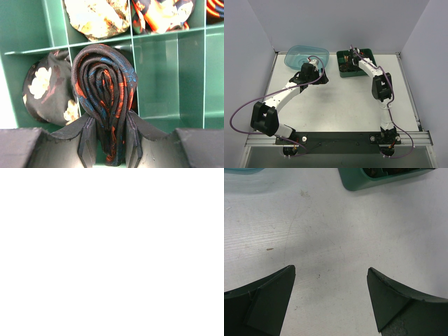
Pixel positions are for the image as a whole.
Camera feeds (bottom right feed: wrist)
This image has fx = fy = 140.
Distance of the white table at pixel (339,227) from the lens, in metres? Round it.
0.31 m.

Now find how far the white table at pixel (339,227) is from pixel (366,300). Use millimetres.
195 mm.

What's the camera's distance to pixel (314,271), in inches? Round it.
12 in.

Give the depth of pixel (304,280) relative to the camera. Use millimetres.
288 mm.

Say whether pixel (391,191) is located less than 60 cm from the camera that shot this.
Yes.

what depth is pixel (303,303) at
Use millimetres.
288 mm.

